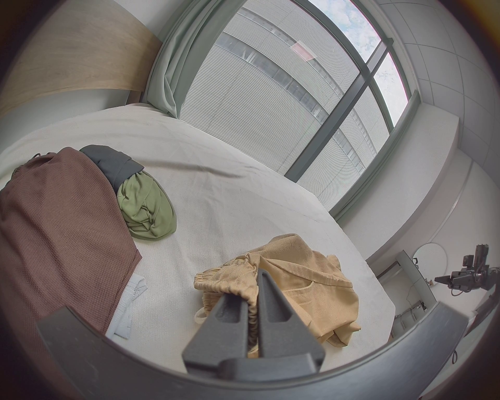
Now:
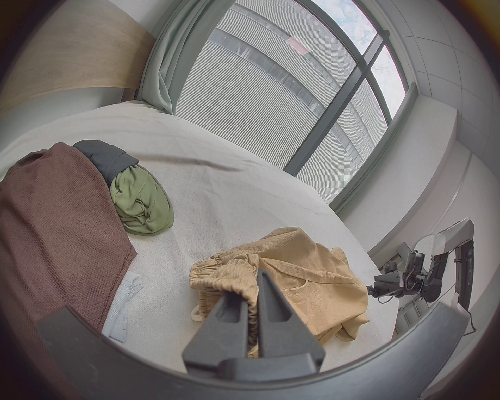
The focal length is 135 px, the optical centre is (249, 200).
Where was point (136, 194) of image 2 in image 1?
[142, 201]
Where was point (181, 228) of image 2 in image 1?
[183, 234]
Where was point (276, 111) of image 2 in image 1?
[279, 118]
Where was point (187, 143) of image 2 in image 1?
[191, 149]
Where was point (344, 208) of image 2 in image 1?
[343, 215]
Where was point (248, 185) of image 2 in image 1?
[248, 192]
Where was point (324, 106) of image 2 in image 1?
[327, 112]
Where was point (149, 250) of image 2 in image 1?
[153, 254]
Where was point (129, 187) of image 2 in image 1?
[135, 194]
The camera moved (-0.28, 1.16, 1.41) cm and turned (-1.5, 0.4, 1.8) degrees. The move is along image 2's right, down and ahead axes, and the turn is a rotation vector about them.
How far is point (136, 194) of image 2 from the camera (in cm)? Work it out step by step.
Match in image 1: (142, 201)
Lens distortion: too large to triangulate
Depth by eye ~ 17.6 cm
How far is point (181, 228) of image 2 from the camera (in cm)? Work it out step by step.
Match in image 1: (183, 234)
Lens distortion: too large to triangulate
Depth by eye ~ 22.3 cm
